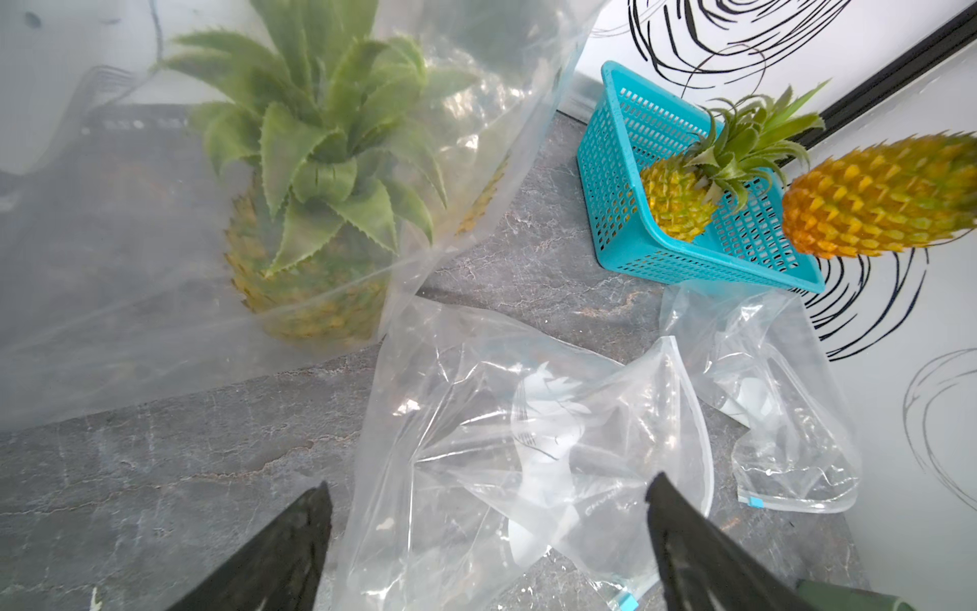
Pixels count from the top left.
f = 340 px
[request] If we cropped this photo down to only its right half, would the pineapple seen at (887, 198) still be in it?
[reply] yes
[request] To push the pineapple toward the gripper, which side of it should your hand go on, left or right, as seen from the camera?
[reply] right
